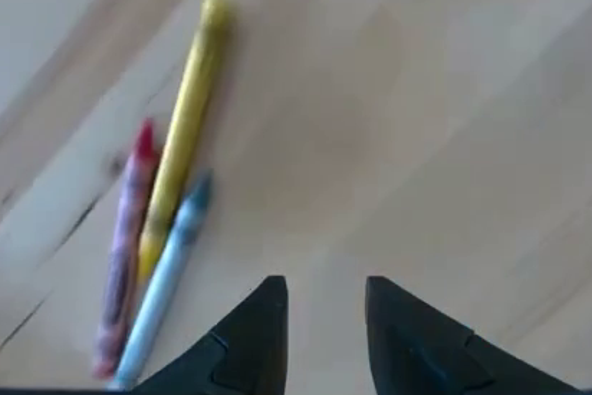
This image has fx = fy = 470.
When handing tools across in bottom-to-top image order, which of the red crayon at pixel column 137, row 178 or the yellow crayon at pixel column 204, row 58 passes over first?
The red crayon.
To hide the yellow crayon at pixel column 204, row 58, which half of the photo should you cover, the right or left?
Left.
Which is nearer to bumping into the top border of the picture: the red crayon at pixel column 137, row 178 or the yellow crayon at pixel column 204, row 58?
The yellow crayon.
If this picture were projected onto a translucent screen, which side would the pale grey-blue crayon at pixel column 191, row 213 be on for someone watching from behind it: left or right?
Right.
